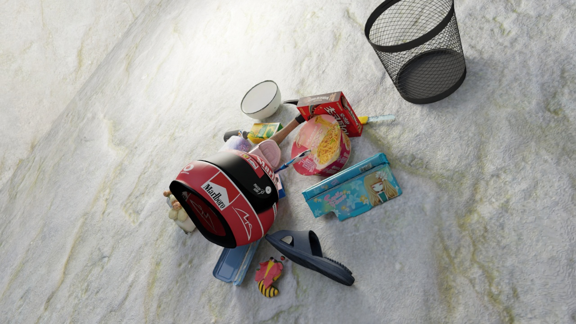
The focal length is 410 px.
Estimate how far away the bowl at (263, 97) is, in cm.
145.4
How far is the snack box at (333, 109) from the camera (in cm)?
116.9
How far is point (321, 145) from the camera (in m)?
1.10
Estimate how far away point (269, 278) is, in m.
1.01
